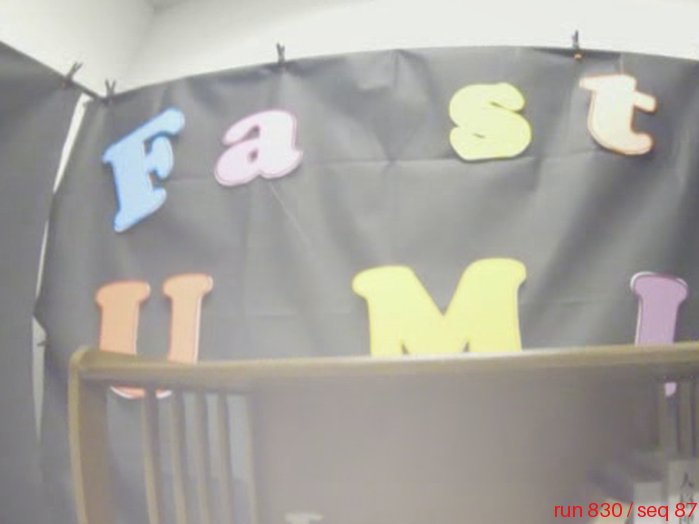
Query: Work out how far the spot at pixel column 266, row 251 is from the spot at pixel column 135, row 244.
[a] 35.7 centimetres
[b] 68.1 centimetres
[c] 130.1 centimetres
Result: a
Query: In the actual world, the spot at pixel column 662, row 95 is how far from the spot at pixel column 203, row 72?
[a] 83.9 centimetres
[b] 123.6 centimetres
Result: b
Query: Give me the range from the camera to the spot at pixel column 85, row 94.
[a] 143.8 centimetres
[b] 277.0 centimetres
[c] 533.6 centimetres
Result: a
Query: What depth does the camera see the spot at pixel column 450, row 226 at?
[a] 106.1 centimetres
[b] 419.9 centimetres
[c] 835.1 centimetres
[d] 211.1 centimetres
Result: a
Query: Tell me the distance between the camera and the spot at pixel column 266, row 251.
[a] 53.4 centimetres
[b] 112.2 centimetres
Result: b
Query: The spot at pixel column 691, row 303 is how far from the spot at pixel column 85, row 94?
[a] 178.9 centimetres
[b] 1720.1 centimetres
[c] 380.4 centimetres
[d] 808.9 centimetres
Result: a
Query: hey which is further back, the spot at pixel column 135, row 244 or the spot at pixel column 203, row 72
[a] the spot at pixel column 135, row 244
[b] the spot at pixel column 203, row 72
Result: b
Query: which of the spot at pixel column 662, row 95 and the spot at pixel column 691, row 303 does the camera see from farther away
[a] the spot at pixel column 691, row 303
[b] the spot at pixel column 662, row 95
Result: b
